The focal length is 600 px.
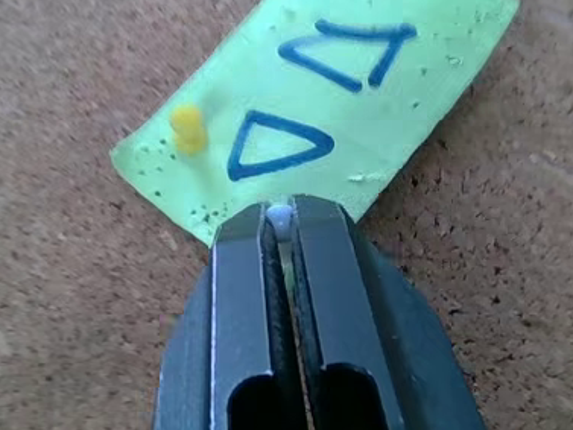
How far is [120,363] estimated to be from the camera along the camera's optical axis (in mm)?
118

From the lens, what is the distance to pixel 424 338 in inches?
2.74

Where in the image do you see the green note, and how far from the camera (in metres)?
(316,102), 0.133 metres

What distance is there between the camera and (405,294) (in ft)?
0.25

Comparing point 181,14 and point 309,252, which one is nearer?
point 309,252

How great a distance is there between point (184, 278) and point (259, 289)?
0.170ft

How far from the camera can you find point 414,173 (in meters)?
0.13

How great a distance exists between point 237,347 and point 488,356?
6.3cm

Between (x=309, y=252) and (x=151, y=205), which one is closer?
(x=309, y=252)

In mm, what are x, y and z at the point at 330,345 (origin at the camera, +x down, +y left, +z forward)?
(14, -5, 67)

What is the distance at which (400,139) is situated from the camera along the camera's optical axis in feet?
0.41

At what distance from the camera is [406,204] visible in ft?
0.41

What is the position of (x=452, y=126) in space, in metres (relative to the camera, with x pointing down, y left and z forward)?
(-0.019, -0.035, 0.130)

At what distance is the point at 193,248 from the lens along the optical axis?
125mm

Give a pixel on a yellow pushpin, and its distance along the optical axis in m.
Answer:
[189, 126], 0.133 m

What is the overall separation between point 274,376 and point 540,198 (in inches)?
3.14

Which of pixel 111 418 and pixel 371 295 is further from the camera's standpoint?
pixel 111 418

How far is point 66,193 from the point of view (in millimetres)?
133
